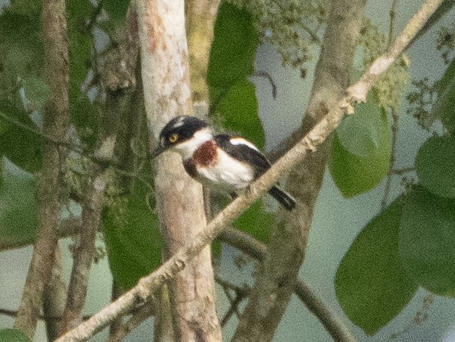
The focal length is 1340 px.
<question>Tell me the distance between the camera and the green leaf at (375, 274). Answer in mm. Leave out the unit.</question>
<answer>890</answer>
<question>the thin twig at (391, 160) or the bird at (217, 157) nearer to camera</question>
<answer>bird</answer>
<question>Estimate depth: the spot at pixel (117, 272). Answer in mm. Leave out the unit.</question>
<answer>891</answer>
